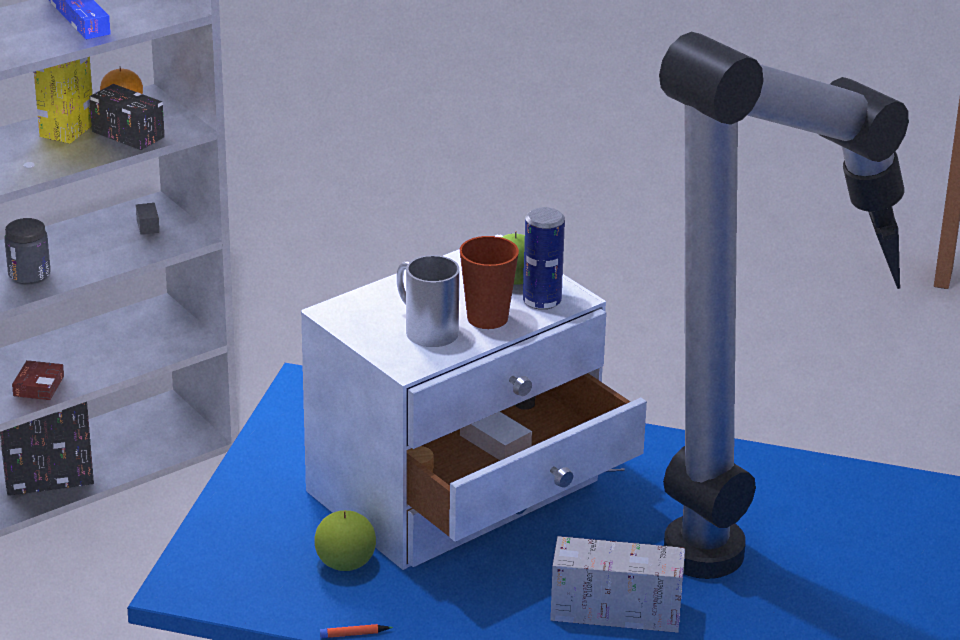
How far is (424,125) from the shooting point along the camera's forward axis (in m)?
6.037

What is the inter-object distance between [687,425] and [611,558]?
201 millimetres

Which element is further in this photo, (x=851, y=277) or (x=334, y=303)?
(x=851, y=277)

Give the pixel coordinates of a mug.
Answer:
(430, 299)

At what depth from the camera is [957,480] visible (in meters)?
3.420

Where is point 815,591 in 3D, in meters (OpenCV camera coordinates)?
(0.451, 0.365, 3.198)

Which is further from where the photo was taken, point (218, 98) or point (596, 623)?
point (218, 98)

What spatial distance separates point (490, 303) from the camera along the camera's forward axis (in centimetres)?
315.8

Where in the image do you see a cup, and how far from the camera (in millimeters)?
(488, 279), 3133 millimeters

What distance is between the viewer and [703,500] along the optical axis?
124.12 inches

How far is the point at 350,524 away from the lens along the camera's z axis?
3.182 m

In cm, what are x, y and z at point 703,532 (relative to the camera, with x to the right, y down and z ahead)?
(30.1, 28.6, 320.1)

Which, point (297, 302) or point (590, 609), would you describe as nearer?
point (590, 609)

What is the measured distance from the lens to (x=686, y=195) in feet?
9.576

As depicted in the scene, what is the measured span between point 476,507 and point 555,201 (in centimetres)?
266.9

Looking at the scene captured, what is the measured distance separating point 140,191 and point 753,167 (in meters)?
1.500

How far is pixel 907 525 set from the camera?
332.7 cm

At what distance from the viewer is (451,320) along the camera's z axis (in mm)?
3136

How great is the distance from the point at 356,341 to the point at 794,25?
3.681m
